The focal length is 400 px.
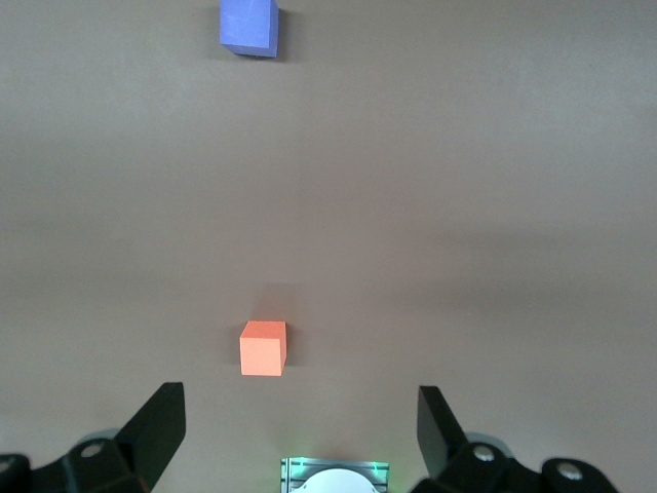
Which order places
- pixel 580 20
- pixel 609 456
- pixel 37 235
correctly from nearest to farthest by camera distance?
1. pixel 580 20
2. pixel 37 235
3. pixel 609 456

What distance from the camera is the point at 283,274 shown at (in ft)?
2.024

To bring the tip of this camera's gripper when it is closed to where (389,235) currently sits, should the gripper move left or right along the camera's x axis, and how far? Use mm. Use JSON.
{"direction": "right", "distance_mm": 98}

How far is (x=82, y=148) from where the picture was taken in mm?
570

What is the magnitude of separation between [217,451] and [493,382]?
50.2 cm

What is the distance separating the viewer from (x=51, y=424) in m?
0.706

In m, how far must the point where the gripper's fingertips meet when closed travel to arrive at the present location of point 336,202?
0.439

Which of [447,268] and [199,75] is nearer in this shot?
[199,75]

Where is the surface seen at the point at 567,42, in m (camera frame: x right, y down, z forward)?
(0.310, -0.270, 0.517)

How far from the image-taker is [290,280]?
619 mm

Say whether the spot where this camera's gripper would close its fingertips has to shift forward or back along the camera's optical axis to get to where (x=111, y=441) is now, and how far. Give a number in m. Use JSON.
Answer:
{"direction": "back", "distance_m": 0.053}

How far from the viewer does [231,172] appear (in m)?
0.574

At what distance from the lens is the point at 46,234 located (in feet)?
1.992

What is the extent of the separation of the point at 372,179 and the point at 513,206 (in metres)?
0.212

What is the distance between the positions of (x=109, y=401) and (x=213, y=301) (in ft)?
0.911

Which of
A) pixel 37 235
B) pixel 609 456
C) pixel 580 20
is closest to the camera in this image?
pixel 580 20

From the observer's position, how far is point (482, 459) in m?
0.101

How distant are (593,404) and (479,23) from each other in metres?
0.633

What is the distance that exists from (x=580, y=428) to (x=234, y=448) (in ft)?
2.003

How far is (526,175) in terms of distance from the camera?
56.6cm

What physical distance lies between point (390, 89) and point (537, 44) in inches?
7.85

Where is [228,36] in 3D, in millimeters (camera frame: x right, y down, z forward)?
(-123, -254, 473)

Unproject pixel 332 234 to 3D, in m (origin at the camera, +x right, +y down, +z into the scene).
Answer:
(0.001, -0.020, 0.597)

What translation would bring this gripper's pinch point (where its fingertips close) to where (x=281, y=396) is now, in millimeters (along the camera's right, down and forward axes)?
(-74, 196, 516)

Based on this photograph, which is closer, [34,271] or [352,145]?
[352,145]

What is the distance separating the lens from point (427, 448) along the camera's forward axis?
13.3cm
